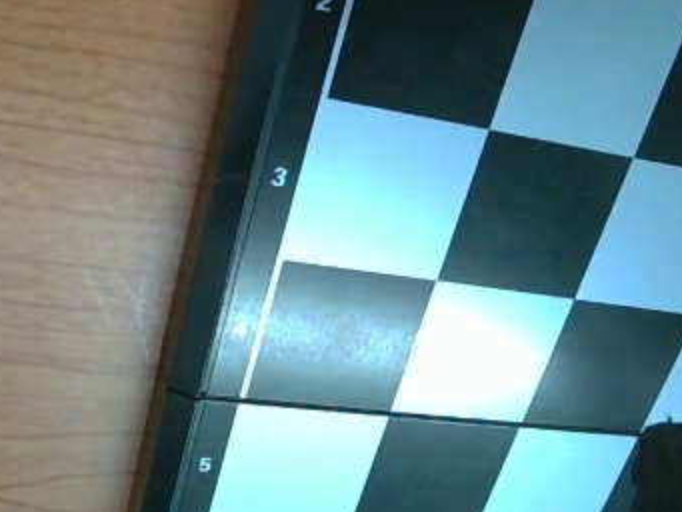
Is the board at 561,185 to the gripper's left or to its right?
Right, as far as I can tell.

